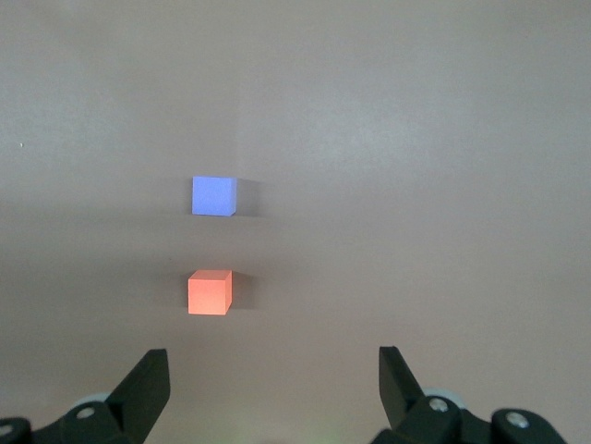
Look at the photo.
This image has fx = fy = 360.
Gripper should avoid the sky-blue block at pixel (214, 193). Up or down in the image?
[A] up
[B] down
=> B
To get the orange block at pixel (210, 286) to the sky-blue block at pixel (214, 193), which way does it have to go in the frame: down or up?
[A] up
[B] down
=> A
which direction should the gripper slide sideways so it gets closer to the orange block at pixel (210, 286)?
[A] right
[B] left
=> B
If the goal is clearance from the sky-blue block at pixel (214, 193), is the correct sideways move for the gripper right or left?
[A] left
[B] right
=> B
